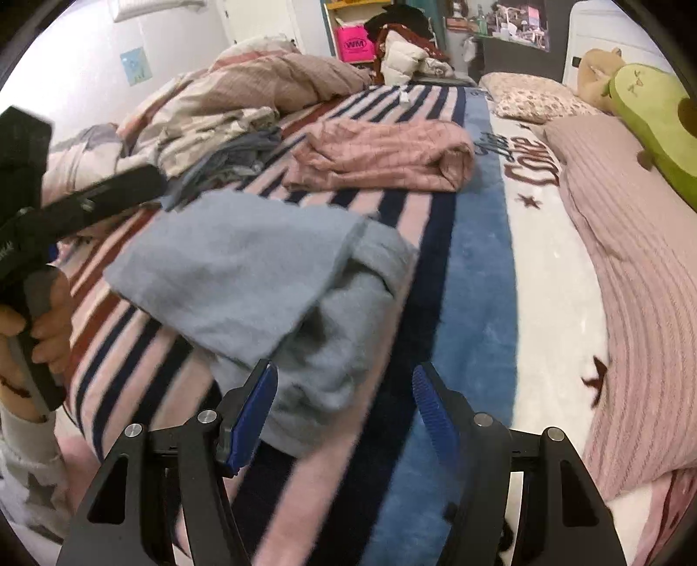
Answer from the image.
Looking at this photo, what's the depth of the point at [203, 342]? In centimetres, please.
16.7 centimetres

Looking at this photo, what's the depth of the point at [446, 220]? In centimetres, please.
26.9 centimetres

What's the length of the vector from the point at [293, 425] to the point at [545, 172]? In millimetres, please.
465 millimetres

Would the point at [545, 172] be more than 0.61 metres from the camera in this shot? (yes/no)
No

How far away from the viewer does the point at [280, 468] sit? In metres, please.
0.145 metres

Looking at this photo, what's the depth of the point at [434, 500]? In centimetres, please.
11.8 centimetres

